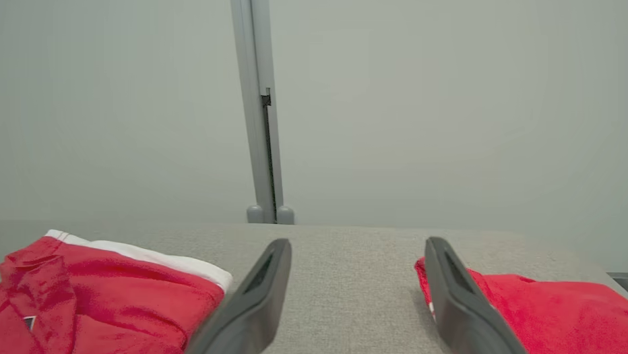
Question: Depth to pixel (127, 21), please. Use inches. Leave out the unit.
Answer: 28.0

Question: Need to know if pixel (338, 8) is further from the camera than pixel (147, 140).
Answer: no

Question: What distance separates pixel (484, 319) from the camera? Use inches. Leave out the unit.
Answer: 2.7

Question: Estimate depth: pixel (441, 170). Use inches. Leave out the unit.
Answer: 28.9

